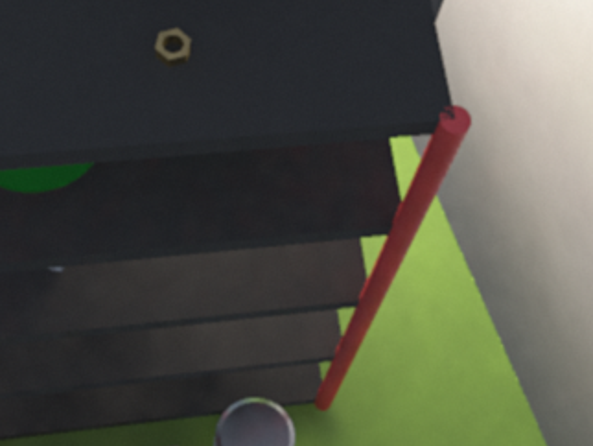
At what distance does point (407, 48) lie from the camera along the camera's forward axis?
0.643 m

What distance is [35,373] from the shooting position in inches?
39.12

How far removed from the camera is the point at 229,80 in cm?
62.6

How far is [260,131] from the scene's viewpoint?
61.7 centimetres

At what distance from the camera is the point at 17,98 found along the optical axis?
61.1 centimetres

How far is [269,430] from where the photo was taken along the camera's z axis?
1031mm

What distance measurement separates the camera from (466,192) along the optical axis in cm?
163.1
